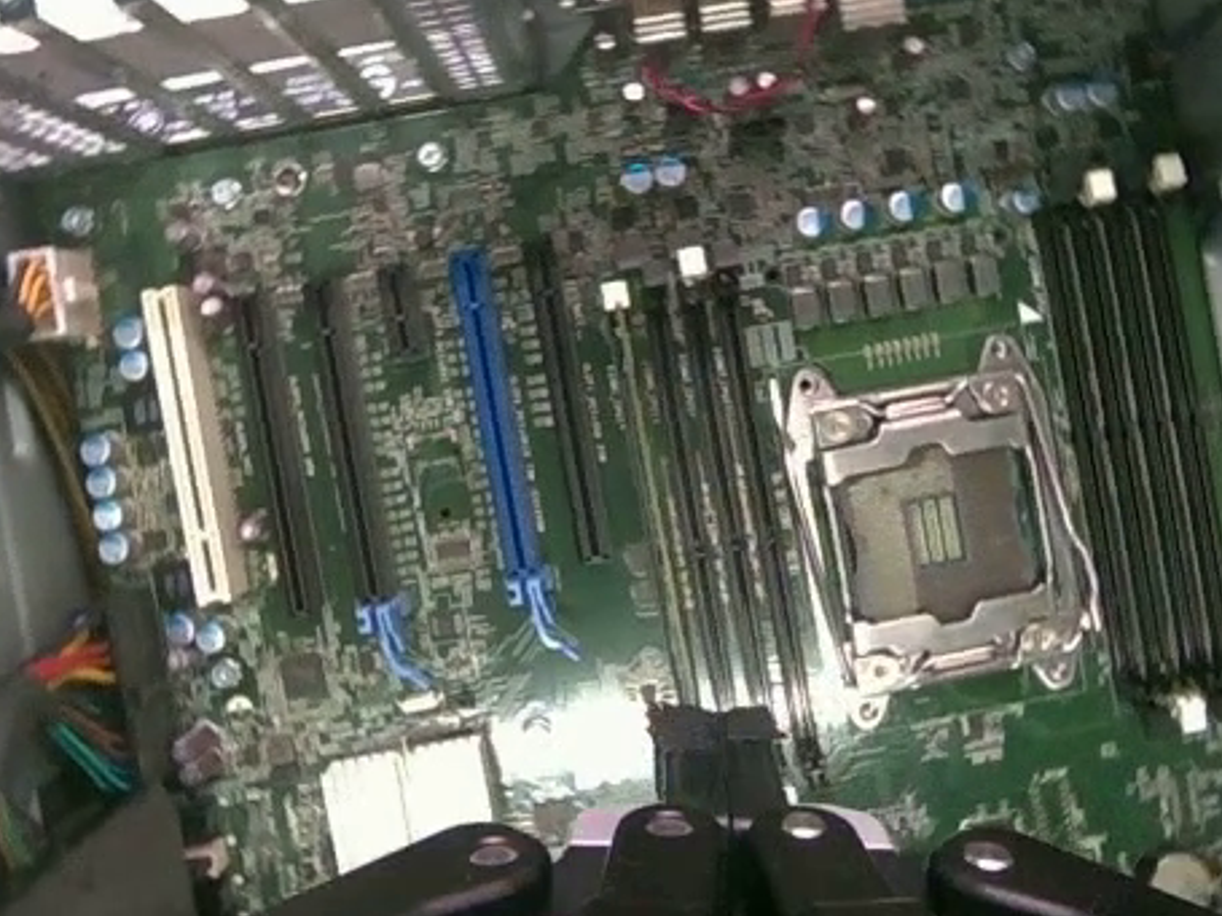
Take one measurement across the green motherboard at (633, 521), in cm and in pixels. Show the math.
True size: about 30.9 cm
Edge pixels: (153, 610), (1220, 413)
Apparent size = sqrt((1220 - 153)^2 + (610 - 413)^2) = 1085 px
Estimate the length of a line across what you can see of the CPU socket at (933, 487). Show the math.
True size: about 8.2 cm
Edge pixels: (913, 388), (971, 672)
Apparent size = sqrt((971 - 913)^2 + (672 - 388)^2) = 290 px
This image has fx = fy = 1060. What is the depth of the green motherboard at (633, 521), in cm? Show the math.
Depth = focal length * true size / apparent size = 1060 * 30.9 / 1085 = 30.2 cm
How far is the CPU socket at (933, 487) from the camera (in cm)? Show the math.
Depth = focal length * true size / apparent size = 1060 * 8.2 / 290 = 30.0 cm
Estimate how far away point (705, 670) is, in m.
0.298
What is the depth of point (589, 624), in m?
0.299
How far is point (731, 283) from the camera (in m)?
0.289
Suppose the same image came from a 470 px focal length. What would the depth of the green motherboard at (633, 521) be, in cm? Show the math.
Depth = focal length * true size / apparent size = 470 * 30.9 / 1085 = 13.4 cm
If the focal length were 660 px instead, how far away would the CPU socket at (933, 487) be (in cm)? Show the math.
Depth = focal length * true size / apparent size = 660 * 8.2 / 290 = 18.7 cm
